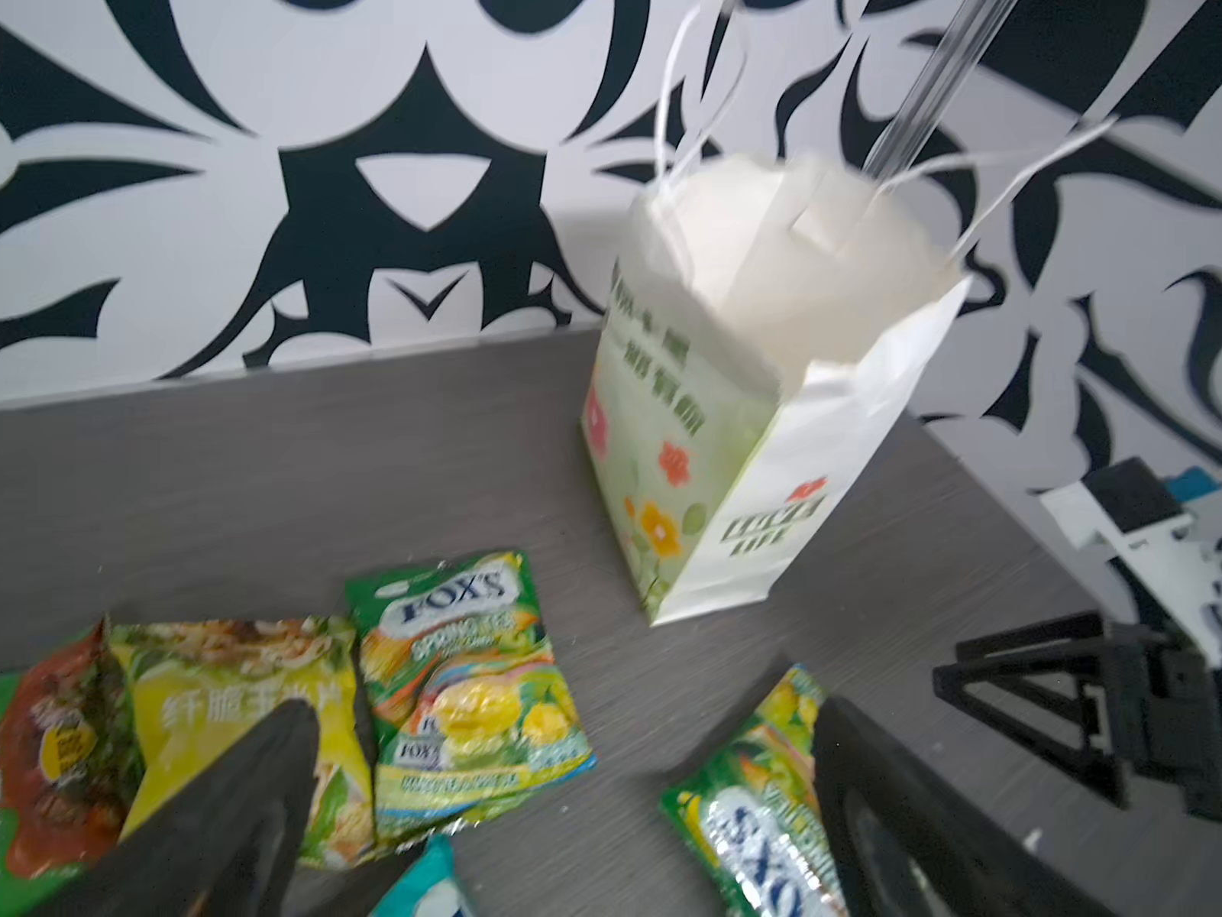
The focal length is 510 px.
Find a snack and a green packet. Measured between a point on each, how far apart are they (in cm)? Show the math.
Snack: pixel (476, 727), depth ≈ 30.7 cm
Green packet: pixel (741, 810), depth ≈ 31.3 cm
Offset in the image plane ≈ 16.8 cm
Depth offset = 31.3 - 30.7 = 0.6 cm
Distance = sqrt(offset in the image plane^2 + depth offset^2) = sqrt(16.8^2 + 0.6^2) = 16.8 cm
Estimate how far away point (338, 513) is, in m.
0.41
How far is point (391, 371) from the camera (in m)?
0.52
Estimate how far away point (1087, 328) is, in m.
0.54
